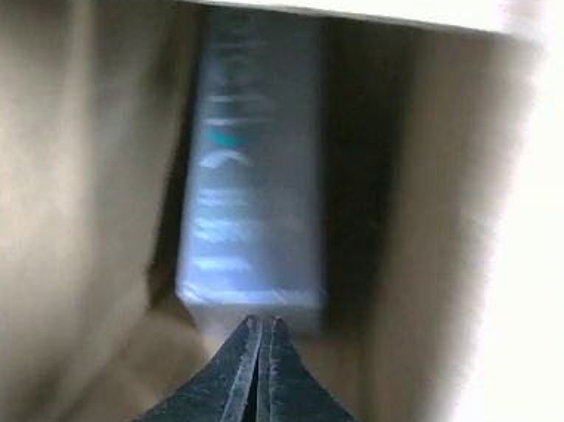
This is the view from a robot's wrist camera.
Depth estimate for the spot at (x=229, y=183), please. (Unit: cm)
approximately 20.1 centimeters
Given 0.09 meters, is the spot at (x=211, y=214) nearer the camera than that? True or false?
false
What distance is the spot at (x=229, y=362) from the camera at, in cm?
approximately 10.8 centimeters
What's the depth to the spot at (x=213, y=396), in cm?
approximately 9.0 centimeters
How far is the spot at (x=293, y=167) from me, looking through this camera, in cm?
approximately 20.6 centimeters
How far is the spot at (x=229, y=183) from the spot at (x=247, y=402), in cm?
approximately 11.9 centimeters
